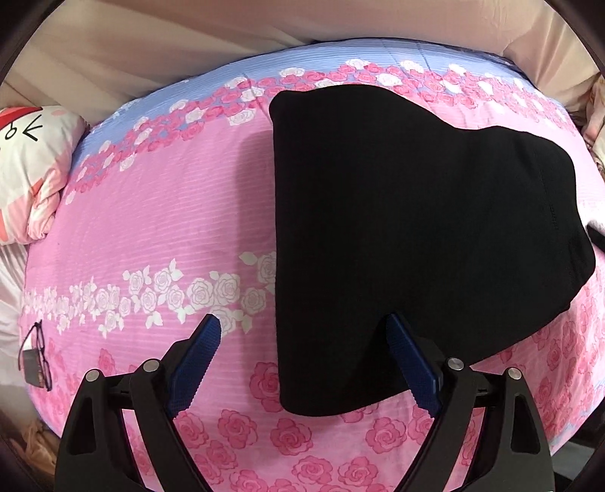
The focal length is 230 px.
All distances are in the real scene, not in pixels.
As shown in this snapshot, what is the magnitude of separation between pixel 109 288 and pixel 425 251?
0.30 metres

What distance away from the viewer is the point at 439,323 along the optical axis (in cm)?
13.0

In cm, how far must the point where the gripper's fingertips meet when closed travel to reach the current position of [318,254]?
3.6

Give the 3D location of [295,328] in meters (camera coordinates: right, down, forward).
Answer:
(-0.005, 0.043, 0.132)

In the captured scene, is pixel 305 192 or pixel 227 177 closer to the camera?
pixel 305 192

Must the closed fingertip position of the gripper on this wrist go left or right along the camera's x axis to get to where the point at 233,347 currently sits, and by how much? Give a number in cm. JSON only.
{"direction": "left", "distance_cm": 5.2}

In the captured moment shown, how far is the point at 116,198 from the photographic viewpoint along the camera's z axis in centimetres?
23.5

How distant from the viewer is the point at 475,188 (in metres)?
0.15

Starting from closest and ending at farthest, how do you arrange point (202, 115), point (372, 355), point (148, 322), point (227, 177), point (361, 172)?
point (372, 355) < point (361, 172) < point (148, 322) < point (227, 177) < point (202, 115)

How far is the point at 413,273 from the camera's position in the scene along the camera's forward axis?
0.443 ft

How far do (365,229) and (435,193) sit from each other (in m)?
0.07

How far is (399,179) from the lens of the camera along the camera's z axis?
144 mm

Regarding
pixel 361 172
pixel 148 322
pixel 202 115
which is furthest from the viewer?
pixel 202 115

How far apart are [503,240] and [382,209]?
117mm

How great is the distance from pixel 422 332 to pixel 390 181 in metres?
0.10

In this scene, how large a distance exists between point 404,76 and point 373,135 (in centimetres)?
21.8

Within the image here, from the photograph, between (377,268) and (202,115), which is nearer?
(377,268)

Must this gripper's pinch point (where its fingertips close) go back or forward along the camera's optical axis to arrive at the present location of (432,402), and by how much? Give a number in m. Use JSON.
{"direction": "back", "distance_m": 0.072}

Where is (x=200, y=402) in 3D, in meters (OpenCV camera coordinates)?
(-0.081, 0.117, 0.144)

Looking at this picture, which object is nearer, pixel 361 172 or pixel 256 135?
pixel 361 172

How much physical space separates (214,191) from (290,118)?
98 mm

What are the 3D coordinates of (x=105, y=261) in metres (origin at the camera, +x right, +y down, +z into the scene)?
(-0.232, 0.008, 0.202)

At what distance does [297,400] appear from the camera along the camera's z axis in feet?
0.40

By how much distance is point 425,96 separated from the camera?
225 millimetres

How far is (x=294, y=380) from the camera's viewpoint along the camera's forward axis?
0.12 m

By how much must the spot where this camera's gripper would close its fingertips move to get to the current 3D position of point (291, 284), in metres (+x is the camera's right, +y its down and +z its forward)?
(-0.007, -0.016, 0.009)

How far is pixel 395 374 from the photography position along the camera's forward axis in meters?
0.12
